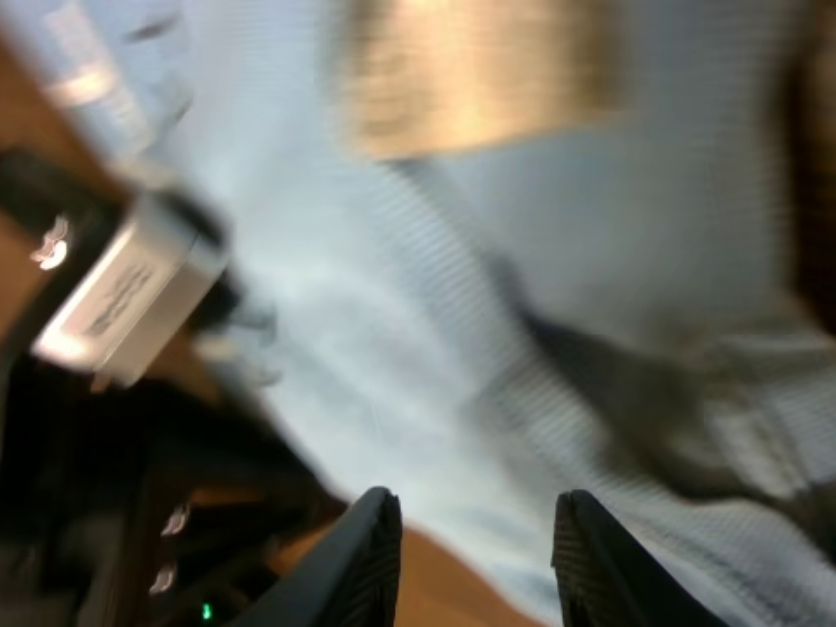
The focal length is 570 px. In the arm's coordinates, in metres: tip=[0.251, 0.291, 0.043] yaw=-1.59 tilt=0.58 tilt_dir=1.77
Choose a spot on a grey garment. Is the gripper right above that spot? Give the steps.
Grey garment: at (544, 340)
Going straight down, the gripper lands at: (588, 373)
Offset right in the picture ≈ -0.011 m
Offset up in the picture ≈ 0.006 m
Picture right, in the arm's axes = (cos(yaw), sin(yaw)) = (cos(-1.59), sin(-1.59)) = (-0.019, -1.000)
Picture up, in the arm's axes = (-sin(yaw), cos(yaw)) = (1.000, -0.019)
Move = offset right × picture right + offset up × picture up = -0.011 × (-0.019, -1.000) + 0.006 × (1.000, -0.019) = (0.006, 0.011) m
Target = tip + move = (0.251, 0.291) + (0.006, 0.011) = (0.257, 0.302) m
Length of the move = √(0.006² + 0.011²) = 0.013 m
Lined up (within 0.02 m)? 0.013 < 0.02, so yes
